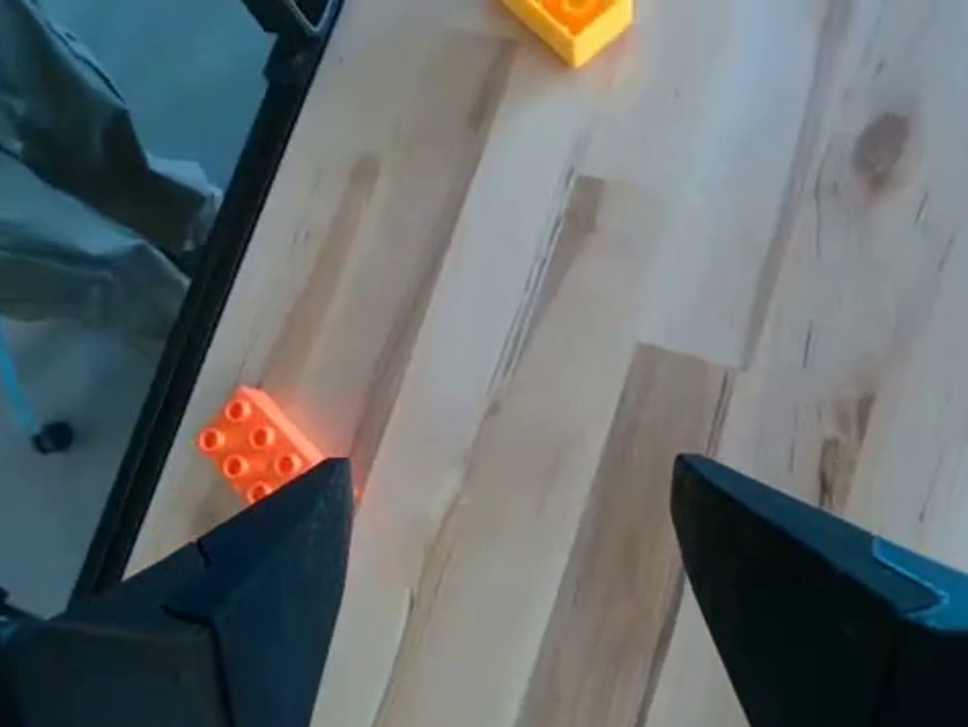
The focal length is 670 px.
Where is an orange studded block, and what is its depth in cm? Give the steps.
Position in the image: (260, 450)
Endpoints: (224, 475), (286, 418)
Span in pixels = sqrt((286 - 224)**2 + (475 - 418)**2) = 84 px
Actual span ~ 3.4 cm
Distance from the camera = focal length * actual span / span in pixels = 670 * 3.4 / 84 = 27.1 cm
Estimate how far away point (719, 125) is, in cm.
27.5
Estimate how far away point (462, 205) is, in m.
0.294
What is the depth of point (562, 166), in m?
0.286
